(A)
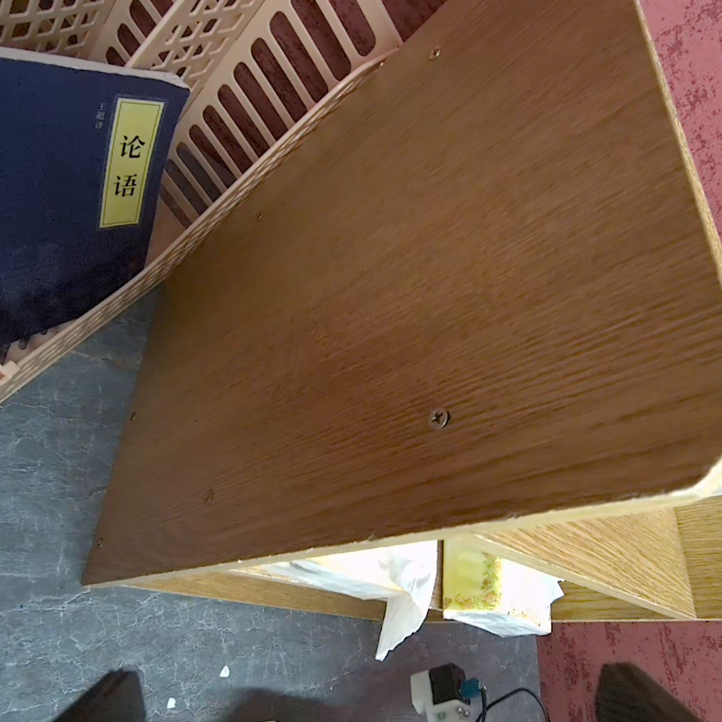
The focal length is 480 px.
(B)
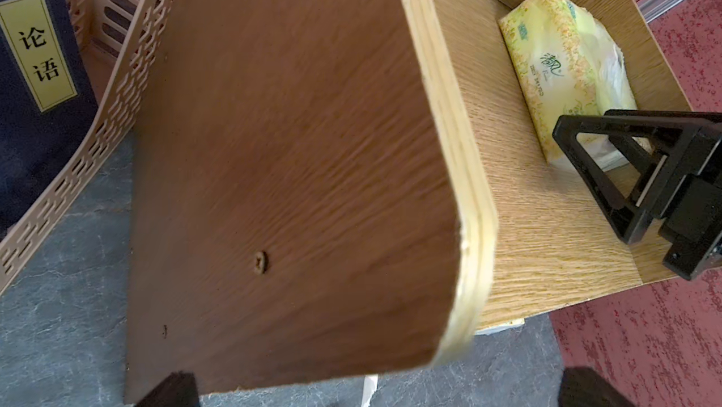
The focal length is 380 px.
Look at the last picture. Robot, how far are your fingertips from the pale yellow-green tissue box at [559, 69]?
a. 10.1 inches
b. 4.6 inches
a
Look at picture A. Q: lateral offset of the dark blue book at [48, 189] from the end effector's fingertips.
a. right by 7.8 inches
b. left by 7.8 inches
b
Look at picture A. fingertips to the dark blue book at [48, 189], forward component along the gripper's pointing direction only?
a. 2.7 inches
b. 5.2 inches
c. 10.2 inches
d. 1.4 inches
c
